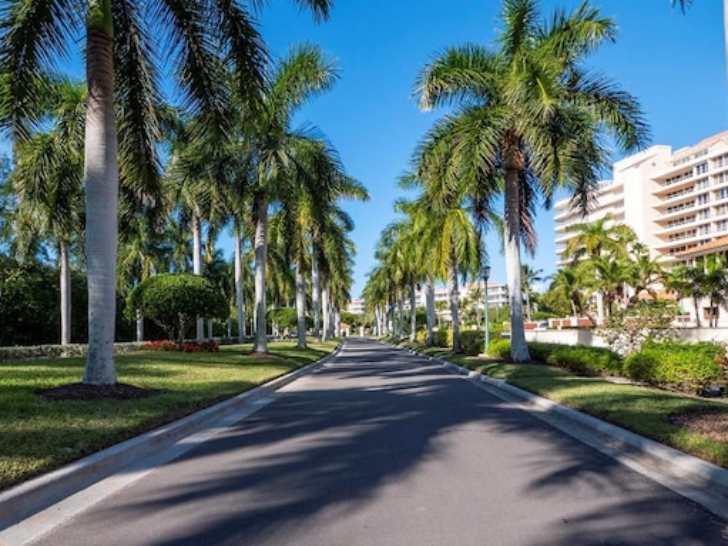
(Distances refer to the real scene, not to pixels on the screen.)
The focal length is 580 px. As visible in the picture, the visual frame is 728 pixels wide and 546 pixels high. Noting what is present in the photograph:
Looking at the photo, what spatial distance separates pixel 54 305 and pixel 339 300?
153ft

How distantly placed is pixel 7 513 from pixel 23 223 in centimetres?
2358

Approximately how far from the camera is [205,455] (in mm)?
6582

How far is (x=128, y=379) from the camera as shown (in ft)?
39.5

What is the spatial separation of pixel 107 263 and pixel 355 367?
13460 millimetres

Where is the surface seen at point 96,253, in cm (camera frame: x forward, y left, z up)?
(943, 444, 33)

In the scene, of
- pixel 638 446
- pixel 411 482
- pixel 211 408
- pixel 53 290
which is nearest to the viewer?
pixel 411 482

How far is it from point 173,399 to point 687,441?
735cm

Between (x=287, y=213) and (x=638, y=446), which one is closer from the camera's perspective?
(x=638, y=446)

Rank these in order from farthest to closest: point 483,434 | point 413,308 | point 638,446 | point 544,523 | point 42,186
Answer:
point 413,308, point 42,186, point 483,434, point 638,446, point 544,523

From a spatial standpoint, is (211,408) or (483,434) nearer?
(483,434)

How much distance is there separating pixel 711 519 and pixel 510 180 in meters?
14.6

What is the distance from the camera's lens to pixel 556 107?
14916mm

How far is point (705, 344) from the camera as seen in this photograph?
1333 cm

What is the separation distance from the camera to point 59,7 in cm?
1065

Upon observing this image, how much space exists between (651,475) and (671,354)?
8.06m

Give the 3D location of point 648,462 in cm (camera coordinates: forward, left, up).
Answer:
(613, -291, -194)

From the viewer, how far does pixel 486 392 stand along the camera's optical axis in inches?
505

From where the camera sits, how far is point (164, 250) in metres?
50.1

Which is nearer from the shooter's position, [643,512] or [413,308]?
[643,512]

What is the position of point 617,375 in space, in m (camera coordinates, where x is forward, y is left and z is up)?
(15.44, -6.54, -2.65)

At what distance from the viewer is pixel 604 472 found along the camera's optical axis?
5775 mm

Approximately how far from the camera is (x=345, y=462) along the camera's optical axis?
20.2 feet
